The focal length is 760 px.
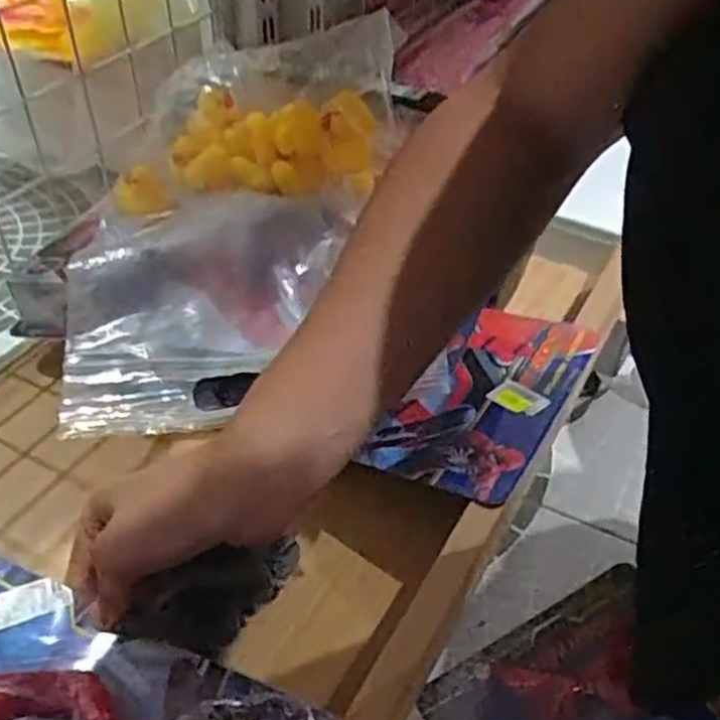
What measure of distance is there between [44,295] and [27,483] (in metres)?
0.13

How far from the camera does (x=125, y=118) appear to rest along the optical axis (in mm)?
781

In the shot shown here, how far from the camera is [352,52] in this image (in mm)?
541

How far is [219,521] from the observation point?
32.4cm

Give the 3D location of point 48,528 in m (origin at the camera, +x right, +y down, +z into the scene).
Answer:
(-0.178, 0.098, 0.430)

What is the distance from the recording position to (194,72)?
516mm

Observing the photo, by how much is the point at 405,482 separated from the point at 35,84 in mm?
590

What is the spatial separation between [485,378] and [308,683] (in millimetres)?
220

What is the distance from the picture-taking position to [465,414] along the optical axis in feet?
1.51

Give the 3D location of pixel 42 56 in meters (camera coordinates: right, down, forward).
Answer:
(-0.292, -0.272, 0.763)

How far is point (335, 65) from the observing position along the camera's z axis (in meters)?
0.55

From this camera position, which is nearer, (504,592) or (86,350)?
(86,350)

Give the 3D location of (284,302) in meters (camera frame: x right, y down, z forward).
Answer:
(-0.045, -0.031, 0.470)

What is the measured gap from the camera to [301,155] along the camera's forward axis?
52.1 cm

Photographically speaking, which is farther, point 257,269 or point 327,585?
point 257,269

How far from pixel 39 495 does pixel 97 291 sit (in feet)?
0.42

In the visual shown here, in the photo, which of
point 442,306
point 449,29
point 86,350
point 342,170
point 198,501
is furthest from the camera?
point 449,29

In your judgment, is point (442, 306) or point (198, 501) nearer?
point (198, 501)

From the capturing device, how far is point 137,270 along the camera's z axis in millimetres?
472

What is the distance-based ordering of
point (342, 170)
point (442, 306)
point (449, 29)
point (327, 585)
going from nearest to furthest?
point (442, 306), point (327, 585), point (342, 170), point (449, 29)

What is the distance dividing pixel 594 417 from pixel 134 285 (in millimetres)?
419

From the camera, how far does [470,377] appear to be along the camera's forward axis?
0.48 m

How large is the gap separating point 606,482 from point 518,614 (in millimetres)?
164
